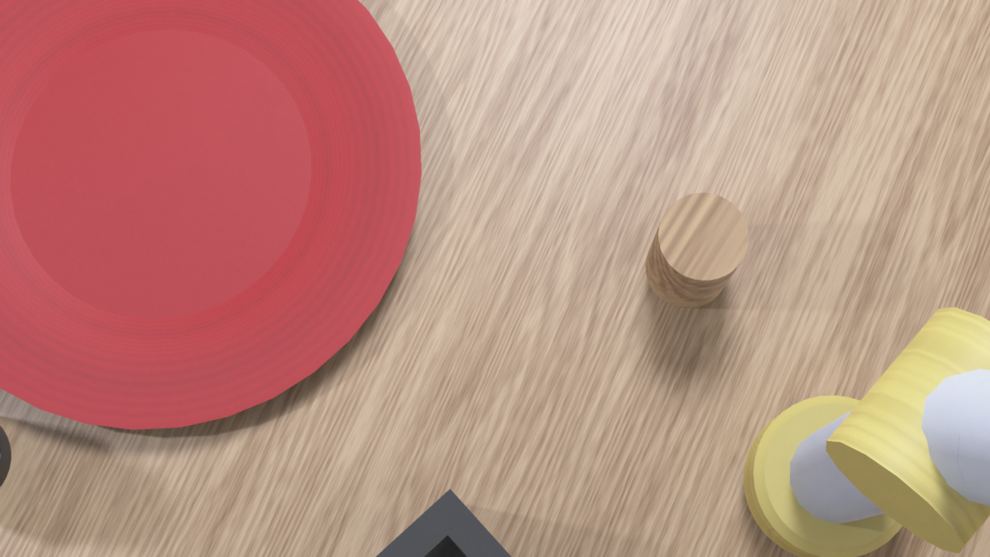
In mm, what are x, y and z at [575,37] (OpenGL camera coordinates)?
(38, 113, -722)

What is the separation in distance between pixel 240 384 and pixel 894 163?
1.028 feet

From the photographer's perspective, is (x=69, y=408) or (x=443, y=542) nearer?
(x=443, y=542)

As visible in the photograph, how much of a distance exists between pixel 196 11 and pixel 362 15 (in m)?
0.079

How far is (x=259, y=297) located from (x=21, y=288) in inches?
4.19

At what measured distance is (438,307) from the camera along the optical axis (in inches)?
27.34

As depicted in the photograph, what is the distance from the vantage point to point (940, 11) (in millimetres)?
724

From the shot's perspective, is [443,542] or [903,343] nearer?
[443,542]

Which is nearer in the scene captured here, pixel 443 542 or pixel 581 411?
pixel 443 542

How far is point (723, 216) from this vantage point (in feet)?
2.106

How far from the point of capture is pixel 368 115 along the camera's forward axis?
2.302 feet

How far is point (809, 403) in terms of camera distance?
65.1cm

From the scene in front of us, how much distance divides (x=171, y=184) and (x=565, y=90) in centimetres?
18.6

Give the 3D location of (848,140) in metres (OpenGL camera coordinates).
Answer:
(0.163, 0.064, -0.711)

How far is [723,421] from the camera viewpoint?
0.683m

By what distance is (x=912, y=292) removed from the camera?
69.5 centimetres

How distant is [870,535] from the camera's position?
63.8 cm
